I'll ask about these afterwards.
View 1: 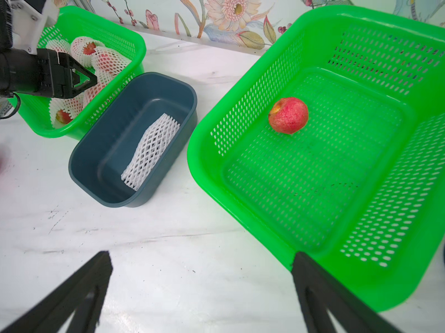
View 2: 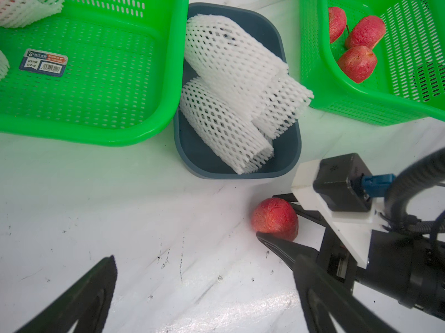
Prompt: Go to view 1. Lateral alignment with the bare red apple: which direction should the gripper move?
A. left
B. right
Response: B.

